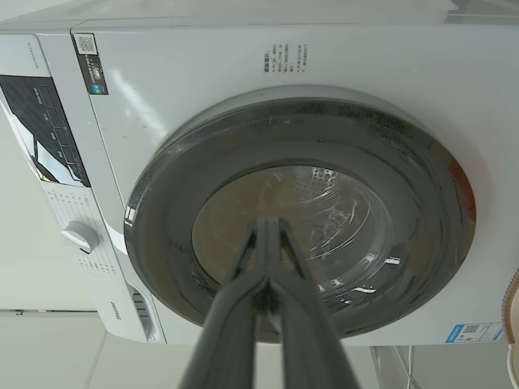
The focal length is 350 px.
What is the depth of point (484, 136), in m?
0.434
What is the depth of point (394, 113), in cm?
36.3
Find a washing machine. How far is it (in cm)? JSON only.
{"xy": [174, 112], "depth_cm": 41.5}
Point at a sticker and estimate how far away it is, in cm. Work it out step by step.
Location: (285, 58)
Edges: (263, 58), (308, 58)
Apparent size = 308 - 263 = 45 px
Real size: about 4.9 cm
Distance = focal length * real size / apparent size = 350 * 4.9 / 45 = 38.1 cm
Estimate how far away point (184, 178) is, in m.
0.417
